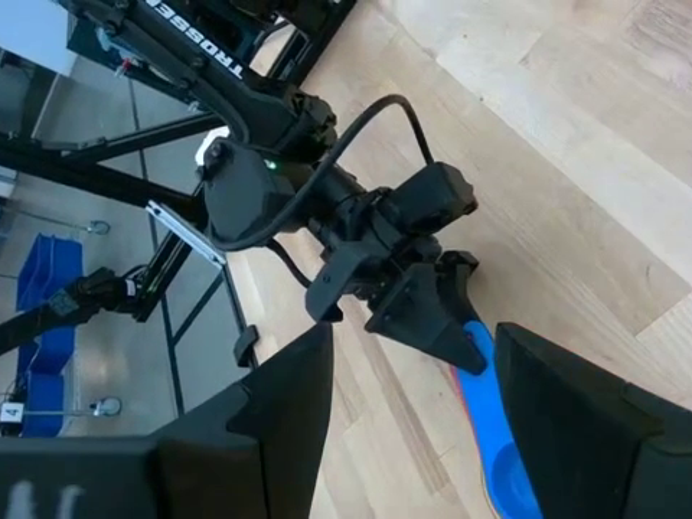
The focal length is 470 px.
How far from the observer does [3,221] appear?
382.4cm

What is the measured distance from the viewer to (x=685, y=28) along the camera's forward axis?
0.33 metres

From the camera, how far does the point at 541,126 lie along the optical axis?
39.6cm

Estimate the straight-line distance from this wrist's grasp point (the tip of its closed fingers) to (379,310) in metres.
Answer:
0.21

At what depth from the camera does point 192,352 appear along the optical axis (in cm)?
254.5

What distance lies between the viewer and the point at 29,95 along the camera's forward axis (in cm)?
494.6

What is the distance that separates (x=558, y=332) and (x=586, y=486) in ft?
1.01

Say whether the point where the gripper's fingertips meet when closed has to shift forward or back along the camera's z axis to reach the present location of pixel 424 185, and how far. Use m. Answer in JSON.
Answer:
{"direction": "forward", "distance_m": 0.231}

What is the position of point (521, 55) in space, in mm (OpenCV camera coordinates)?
(164, -191, 427)

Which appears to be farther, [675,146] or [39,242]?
[39,242]

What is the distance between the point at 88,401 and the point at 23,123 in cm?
348.1

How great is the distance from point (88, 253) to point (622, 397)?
167.47 inches

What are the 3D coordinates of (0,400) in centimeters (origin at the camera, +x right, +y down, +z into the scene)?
(-208.6, 85.1, 287.0)

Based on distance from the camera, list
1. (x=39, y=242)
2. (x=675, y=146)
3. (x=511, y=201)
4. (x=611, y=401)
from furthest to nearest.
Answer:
(x=39, y=242) > (x=511, y=201) > (x=675, y=146) > (x=611, y=401)

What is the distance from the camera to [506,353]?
0.315ft

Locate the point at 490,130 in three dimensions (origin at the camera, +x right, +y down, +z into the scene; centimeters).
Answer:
(13.7, -12.2, 43.4)

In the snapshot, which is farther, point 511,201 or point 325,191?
point 511,201

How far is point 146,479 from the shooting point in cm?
3.6

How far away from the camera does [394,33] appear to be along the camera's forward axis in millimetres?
568

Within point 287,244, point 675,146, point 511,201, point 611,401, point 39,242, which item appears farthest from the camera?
point 39,242

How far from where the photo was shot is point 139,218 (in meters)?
3.29

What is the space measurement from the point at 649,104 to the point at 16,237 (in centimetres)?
450.7

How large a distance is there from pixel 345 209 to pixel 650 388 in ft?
0.80

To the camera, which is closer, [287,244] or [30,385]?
[287,244]

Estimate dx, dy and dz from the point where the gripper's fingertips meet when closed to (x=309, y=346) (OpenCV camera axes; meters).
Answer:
(-0.022, -0.003, -0.018)

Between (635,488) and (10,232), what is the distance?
15.210ft

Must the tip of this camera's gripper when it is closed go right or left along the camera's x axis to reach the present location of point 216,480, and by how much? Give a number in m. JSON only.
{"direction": "left", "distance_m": 0.028}
